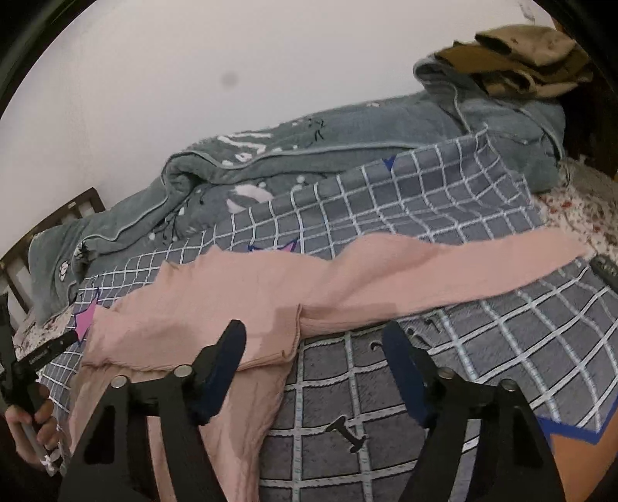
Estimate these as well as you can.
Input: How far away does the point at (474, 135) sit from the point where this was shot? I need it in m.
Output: Somewhere near 0.298 m.
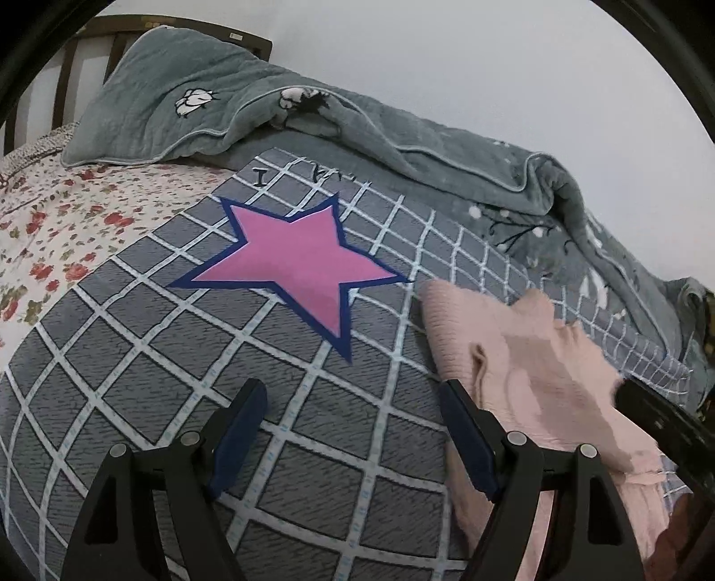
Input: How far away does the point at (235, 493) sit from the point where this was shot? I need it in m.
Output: Somewhere near 0.081 m.
